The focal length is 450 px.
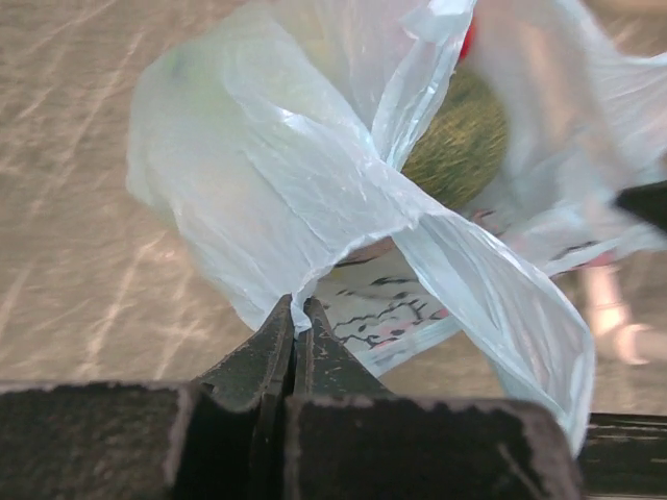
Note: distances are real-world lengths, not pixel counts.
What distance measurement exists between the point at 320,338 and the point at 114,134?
1.189 feet

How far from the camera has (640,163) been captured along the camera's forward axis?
0.281 m

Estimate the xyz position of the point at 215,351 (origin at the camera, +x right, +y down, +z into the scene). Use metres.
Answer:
(-0.101, 0.087, 0.381)

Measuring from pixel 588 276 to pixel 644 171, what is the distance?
0.497 feet

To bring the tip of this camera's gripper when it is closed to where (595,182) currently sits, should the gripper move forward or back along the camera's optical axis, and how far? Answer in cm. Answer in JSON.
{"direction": "forward", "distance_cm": 15.0}

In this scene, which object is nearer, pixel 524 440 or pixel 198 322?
pixel 524 440

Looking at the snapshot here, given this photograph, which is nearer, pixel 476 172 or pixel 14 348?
pixel 476 172

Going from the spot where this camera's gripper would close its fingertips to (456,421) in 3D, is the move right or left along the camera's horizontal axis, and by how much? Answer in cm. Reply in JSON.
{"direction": "right", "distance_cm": 1.9}

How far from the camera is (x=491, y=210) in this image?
0.348 meters

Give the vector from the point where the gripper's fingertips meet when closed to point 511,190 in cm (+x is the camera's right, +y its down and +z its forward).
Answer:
(14.2, -6.3, 18.8)

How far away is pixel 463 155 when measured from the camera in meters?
0.301

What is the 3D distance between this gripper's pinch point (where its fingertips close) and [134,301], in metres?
0.278

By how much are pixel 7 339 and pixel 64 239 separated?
9.3cm

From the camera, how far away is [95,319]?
1.216 ft

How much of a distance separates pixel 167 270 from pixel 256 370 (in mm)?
324

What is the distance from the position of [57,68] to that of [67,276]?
184 millimetres

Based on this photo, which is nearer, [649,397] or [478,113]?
[478,113]

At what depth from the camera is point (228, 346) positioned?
38.2 centimetres

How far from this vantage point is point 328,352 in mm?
94

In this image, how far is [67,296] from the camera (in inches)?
14.55

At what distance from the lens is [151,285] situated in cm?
37.9

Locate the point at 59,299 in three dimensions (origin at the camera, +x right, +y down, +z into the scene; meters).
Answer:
(-0.230, 0.041, 0.368)

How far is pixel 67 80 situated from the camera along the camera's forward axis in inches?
15.22

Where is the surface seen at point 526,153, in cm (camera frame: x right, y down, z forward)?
(13.6, -6.8, 31.9)

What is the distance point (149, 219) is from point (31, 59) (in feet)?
0.576

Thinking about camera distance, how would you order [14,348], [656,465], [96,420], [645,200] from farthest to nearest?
[656,465] > [14,348] > [645,200] > [96,420]

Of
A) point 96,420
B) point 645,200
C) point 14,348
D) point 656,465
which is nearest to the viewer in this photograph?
point 96,420
